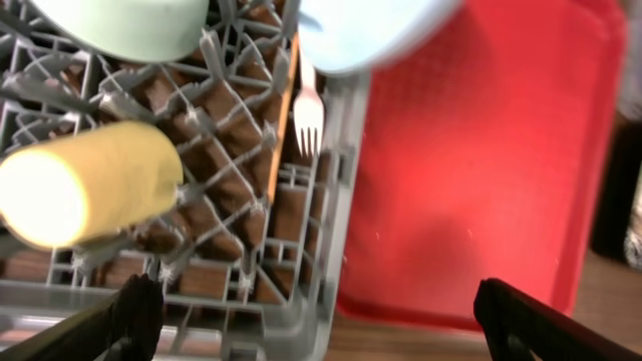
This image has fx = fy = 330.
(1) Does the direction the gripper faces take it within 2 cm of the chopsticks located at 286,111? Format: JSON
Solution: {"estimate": false}
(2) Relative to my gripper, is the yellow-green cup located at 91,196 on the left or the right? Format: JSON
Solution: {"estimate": "left"}
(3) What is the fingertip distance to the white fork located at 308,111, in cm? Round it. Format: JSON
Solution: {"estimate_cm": 21}
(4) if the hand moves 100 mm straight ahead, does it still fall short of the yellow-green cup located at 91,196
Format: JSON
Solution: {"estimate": false}
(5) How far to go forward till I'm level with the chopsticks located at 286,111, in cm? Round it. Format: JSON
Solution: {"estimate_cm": 22}
